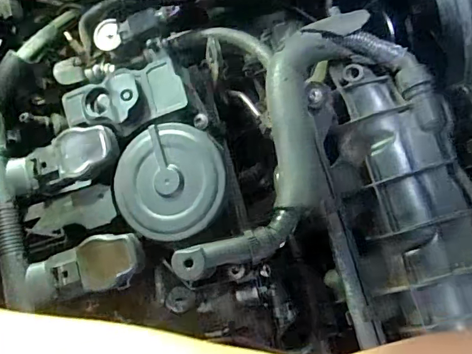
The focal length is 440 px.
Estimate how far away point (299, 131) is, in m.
0.34
